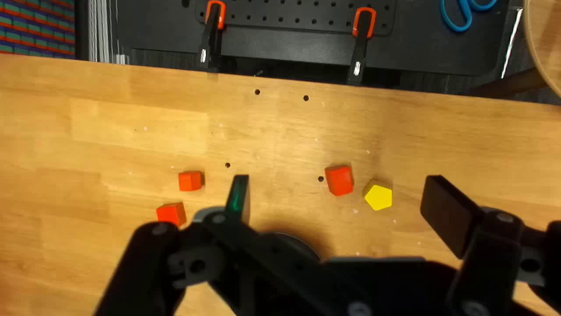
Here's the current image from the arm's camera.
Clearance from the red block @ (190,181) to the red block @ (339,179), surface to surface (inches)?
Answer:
8
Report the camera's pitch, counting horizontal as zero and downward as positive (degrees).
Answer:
76
